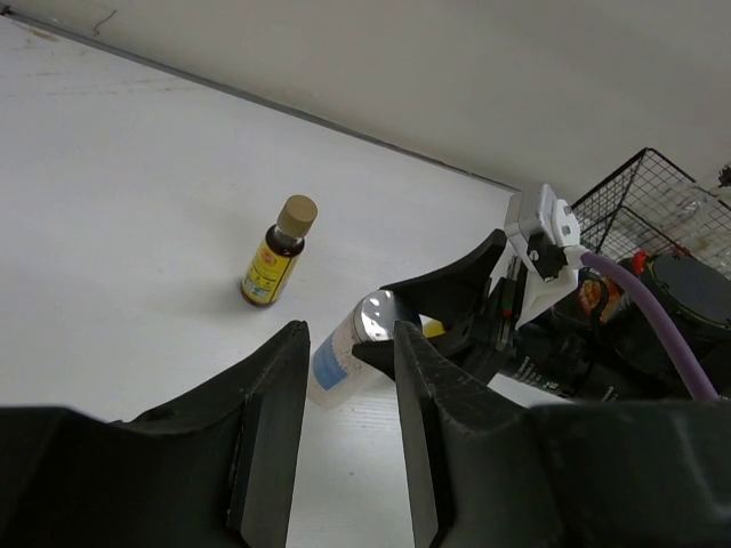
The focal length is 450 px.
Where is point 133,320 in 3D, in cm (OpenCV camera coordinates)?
(-22.1, 3.7, 41.7)

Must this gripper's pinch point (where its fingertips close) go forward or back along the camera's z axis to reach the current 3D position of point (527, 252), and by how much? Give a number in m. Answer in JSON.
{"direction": "forward", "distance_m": 0.105}

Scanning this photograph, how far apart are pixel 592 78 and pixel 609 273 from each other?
56.8 cm

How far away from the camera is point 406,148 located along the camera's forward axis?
2.466 feet

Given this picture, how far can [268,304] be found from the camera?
0.477 meters

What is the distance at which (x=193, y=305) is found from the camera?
1.473ft

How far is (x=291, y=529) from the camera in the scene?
0.390m

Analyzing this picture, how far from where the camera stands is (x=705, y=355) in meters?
0.250

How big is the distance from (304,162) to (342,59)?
0.500 feet

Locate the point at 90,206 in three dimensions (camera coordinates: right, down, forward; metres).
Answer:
(-0.284, -0.076, 0.452)

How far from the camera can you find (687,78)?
0.672 m

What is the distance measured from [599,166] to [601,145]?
0.170ft

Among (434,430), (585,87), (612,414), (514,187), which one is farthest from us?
(514,187)

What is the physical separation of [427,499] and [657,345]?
239 millimetres

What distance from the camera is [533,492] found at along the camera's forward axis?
36 millimetres

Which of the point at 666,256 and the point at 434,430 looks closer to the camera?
the point at 434,430

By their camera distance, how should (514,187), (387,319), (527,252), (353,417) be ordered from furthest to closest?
1. (514,187)
2. (353,417)
3. (387,319)
4. (527,252)

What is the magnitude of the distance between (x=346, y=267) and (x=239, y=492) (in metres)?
0.490

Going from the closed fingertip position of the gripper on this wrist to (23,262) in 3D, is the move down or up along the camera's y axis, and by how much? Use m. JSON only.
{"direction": "up", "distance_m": 0.033}

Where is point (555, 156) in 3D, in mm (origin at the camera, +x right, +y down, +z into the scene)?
(332, -219, 789)

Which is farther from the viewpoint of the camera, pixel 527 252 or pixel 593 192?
pixel 593 192

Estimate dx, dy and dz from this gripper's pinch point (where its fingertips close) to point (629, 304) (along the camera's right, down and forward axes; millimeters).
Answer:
(160, -2, 113)

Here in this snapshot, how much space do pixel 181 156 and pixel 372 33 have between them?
0.296 metres

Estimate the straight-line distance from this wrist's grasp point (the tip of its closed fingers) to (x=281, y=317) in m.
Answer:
0.347

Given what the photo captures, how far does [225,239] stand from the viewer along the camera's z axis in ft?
1.648

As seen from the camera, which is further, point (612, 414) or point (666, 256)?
point (666, 256)

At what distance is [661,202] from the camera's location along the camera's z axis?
0.594 metres
